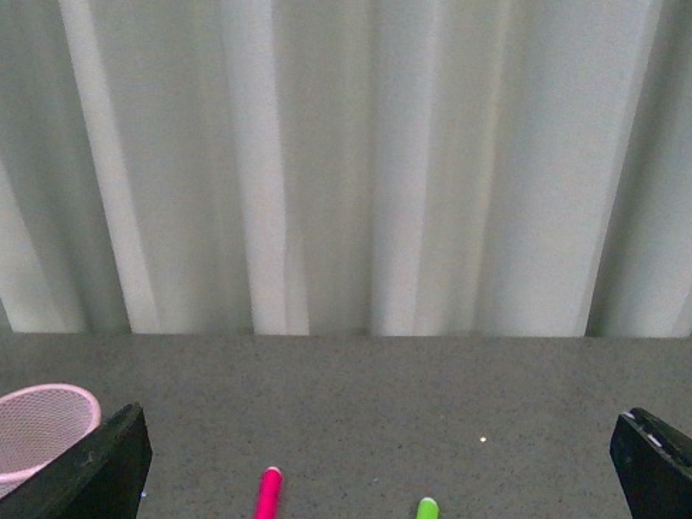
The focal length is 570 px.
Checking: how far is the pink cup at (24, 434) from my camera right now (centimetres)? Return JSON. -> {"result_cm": 39.9}
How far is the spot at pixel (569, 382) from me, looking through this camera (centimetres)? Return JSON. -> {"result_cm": 57.1}
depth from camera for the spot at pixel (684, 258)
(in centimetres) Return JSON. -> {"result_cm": 60.2}
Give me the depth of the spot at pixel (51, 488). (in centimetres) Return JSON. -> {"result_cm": 7.3}
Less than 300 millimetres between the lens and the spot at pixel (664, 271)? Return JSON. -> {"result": false}
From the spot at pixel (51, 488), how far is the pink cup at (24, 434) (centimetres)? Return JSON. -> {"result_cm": 39.5}
